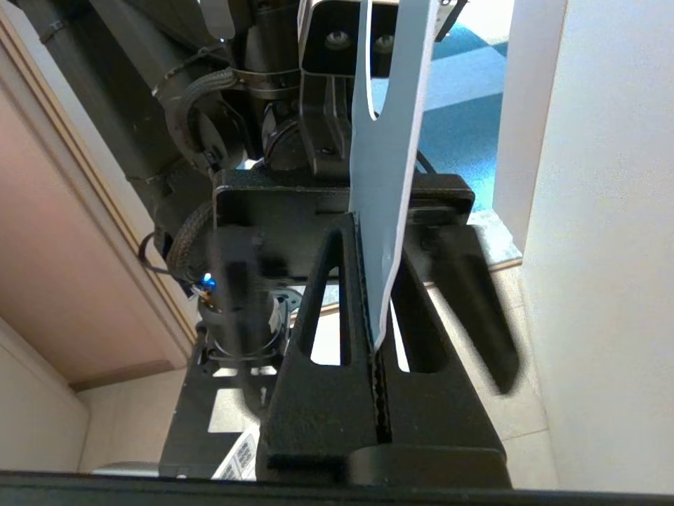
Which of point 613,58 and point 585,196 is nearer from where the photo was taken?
point 613,58

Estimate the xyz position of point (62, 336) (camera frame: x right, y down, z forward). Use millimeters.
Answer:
(-652, 197, 1042)

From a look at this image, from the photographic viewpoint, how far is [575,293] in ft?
2.487

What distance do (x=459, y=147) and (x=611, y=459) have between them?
131.1 centimetres

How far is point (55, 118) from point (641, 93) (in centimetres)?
86.7

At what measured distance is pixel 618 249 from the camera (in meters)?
0.585

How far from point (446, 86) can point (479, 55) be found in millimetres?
320

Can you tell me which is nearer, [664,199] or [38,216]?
[664,199]

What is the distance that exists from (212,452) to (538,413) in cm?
76.2

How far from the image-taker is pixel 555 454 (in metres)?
0.908

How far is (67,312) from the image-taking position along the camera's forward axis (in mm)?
1000

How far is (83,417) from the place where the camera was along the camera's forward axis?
3.745 feet

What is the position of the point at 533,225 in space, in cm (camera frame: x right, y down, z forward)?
(44.2, -6.3, 104.5)

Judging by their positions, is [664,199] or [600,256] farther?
[600,256]

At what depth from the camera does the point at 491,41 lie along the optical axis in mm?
2345

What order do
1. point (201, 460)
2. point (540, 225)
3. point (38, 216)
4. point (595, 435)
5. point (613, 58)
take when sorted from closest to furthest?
point (201, 460)
point (613, 58)
point (595, 435)
point (38, 216)
point (540, 225)

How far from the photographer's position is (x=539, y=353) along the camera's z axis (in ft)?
3.313

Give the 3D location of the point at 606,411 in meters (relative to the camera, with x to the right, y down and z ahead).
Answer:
(0.368, 0.217, 0.636)

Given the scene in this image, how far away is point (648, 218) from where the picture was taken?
0.508 meters

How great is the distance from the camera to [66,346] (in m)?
1.064

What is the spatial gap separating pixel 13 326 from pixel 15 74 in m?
0.581

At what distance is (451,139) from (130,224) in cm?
127.9

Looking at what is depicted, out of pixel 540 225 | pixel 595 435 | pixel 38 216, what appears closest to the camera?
pixel 595 435
